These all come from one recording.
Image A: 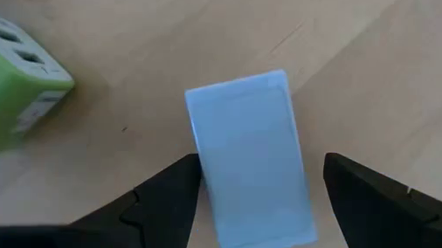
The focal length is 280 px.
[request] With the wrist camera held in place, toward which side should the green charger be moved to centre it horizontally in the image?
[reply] right
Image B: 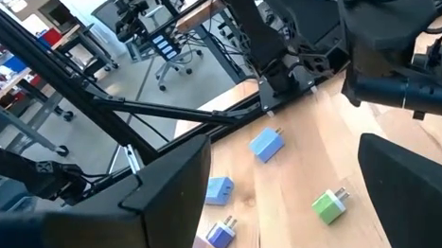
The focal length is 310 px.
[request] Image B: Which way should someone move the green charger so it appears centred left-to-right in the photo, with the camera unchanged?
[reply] left
